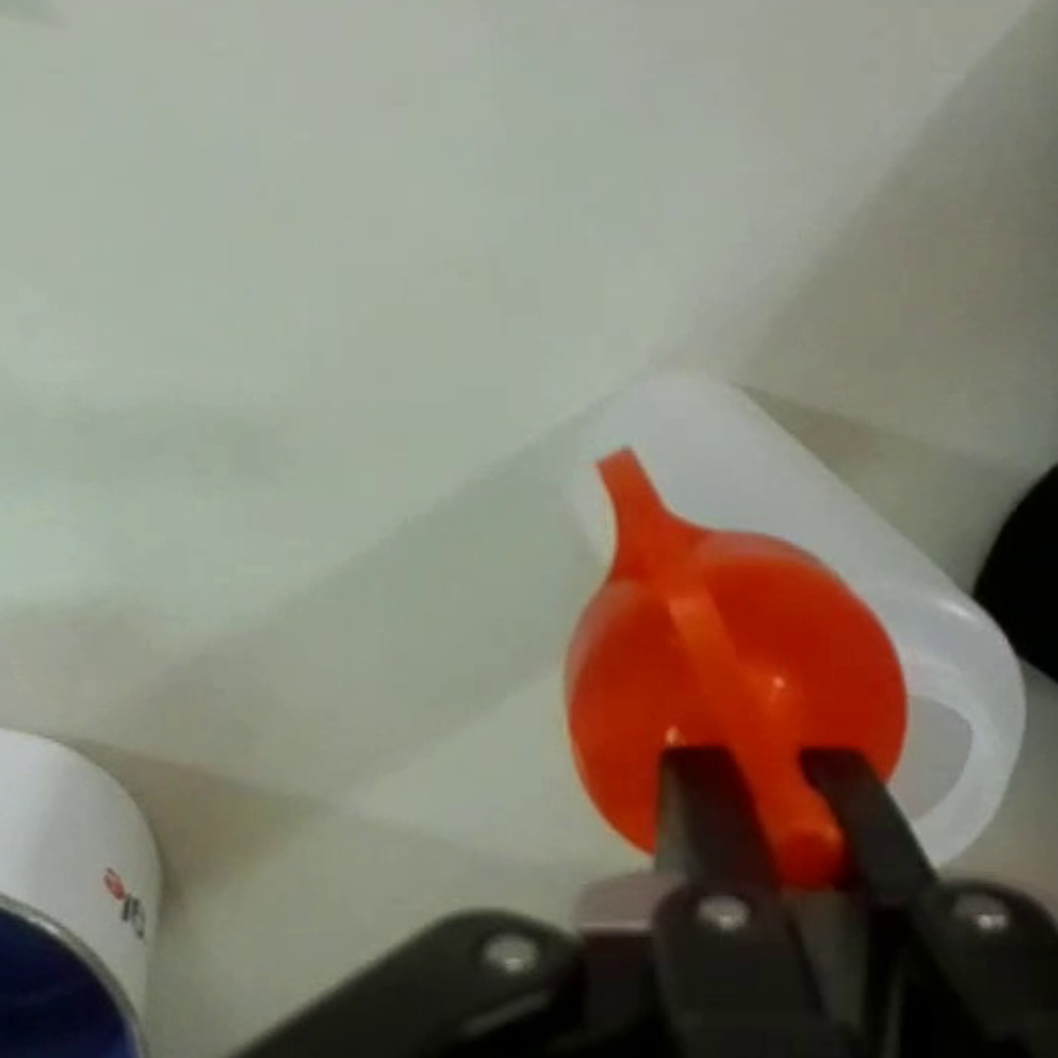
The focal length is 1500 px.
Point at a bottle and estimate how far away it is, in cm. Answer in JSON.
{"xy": [769, 464], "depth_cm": 29.5}
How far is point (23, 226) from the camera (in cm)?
34.1
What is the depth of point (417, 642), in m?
0.391
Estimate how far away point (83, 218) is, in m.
0.342
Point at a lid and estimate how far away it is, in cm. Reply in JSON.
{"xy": [650, 663], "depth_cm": 18.3}
